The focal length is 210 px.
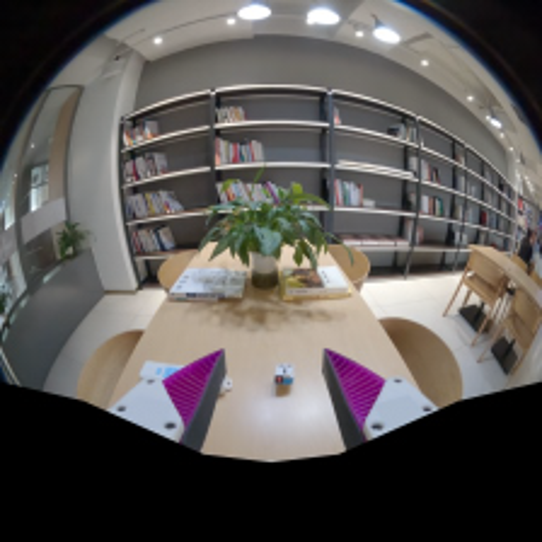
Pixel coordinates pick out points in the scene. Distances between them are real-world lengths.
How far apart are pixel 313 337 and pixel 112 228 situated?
2.297 m

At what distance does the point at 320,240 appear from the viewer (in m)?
0.549

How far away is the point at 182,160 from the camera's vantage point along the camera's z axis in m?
1.865

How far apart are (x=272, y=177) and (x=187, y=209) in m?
0.926

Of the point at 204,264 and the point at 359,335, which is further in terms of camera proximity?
the point at 204,264

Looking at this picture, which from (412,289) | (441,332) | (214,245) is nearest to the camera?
(214,245)

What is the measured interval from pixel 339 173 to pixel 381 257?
1.190 m

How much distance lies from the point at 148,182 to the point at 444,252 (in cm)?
412.3

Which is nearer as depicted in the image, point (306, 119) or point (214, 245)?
point (214, 245)

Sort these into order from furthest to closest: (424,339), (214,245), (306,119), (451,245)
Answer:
(451,245), (306,119), (214,245), (424,339)

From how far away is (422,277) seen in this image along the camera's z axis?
7.447ft

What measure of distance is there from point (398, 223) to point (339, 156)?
44.55 inches

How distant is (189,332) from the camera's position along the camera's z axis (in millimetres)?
532

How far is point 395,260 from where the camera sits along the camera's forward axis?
8.054ft

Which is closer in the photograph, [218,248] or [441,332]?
[218,248]

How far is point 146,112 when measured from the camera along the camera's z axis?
4.708ft

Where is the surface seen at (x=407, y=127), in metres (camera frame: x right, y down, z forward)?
(1.598, -1.681, 1.616)

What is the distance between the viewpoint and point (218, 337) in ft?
1.705

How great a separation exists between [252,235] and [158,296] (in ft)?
6.458

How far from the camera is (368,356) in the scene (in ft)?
1.420

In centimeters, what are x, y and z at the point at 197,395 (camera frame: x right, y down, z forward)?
(-3.9, 6.6, 9.2)

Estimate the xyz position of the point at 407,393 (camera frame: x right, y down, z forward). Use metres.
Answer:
(0.069, 0.062, 0.075)

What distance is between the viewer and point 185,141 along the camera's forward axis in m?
1.775
